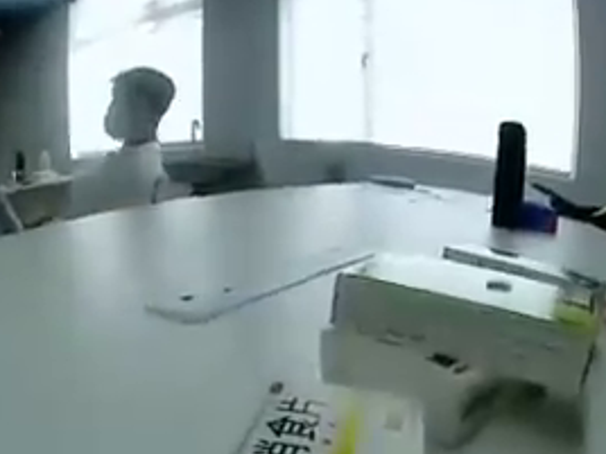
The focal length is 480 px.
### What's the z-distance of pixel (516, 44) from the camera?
About 226.7 cm.

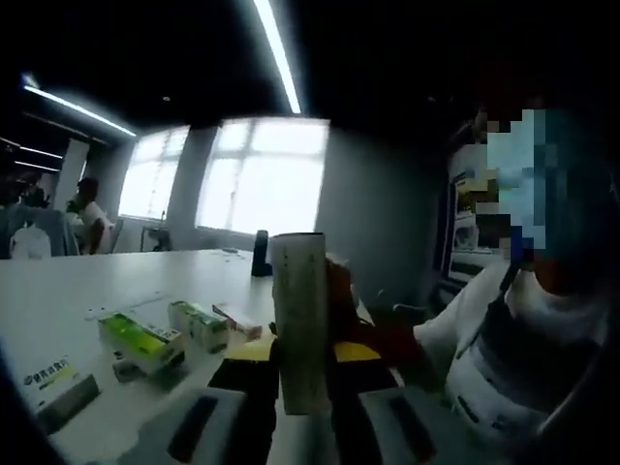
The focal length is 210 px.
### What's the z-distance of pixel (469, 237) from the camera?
About 152.3 cm.

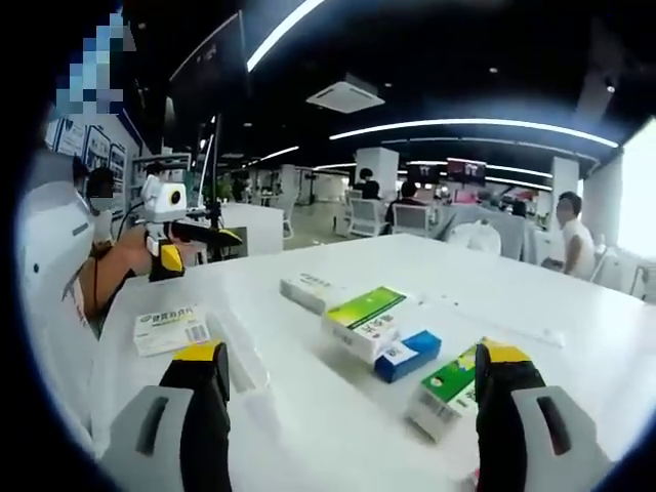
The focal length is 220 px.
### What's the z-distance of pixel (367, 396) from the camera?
About 18.5 cm.

